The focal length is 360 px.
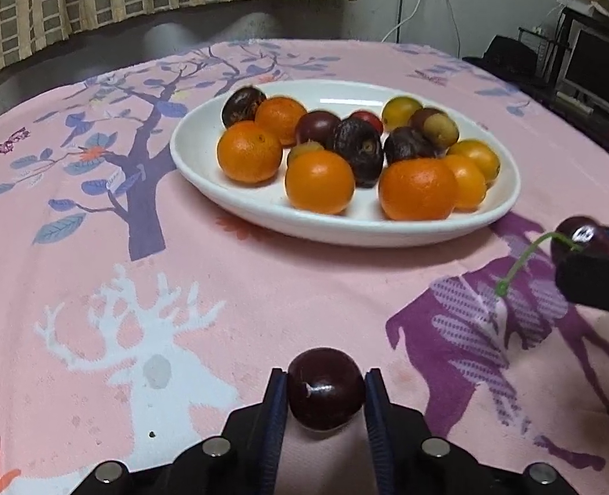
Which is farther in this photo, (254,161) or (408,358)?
(254,161)

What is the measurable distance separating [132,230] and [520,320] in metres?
0.23

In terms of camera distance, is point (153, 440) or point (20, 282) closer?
point (153, 440)

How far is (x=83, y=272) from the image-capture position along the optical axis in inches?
7.07

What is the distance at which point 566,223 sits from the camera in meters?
0.10

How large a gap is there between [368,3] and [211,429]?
1.24m

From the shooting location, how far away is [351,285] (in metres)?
0.17

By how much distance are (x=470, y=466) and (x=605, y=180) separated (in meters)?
0.40

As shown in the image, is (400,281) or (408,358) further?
(400,281)

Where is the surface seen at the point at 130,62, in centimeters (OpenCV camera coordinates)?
(-49.9, -54.6, 84.2)

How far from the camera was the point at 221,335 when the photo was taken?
153 millimetres

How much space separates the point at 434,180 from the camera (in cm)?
18.2

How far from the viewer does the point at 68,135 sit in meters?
0.32

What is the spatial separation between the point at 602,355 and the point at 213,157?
29.0 centimetres

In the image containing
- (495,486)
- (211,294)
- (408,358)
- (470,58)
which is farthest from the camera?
(470,58)

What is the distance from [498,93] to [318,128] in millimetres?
391

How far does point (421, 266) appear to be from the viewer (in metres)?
0.19

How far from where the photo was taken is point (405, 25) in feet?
3.40

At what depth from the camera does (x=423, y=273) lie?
182 millimetres

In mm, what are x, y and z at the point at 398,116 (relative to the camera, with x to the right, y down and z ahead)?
(80, -117, 292)

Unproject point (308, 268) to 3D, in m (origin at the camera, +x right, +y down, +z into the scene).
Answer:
(0.002, 0.011, 0.183)

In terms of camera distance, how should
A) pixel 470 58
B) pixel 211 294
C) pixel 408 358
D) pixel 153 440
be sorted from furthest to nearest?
pixel 470 58 → pixel 211 294 → pixel 408 358 → pixel 153 440

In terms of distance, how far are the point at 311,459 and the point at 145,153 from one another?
267 millimetres
